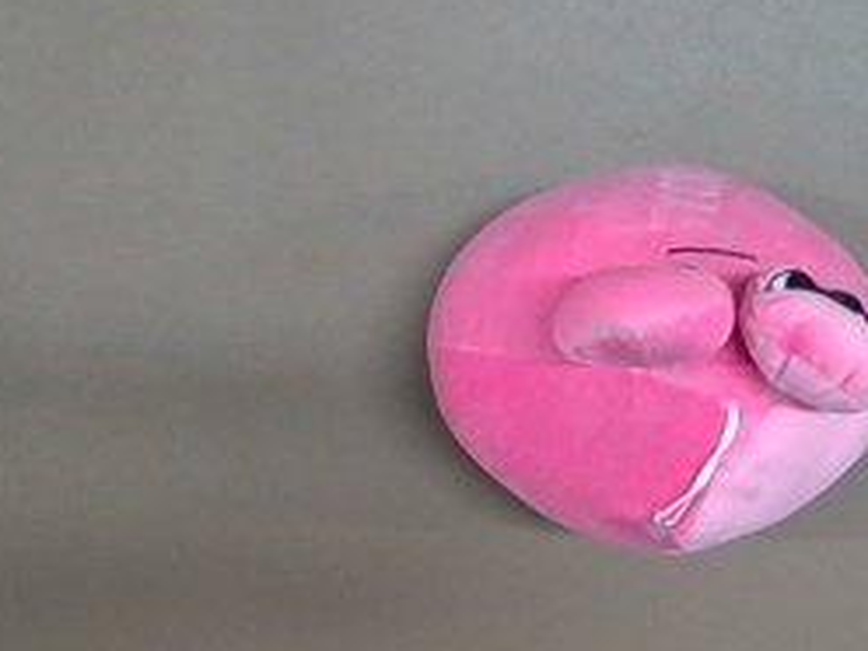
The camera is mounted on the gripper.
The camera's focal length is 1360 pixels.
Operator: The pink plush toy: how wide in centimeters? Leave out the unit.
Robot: 16.5
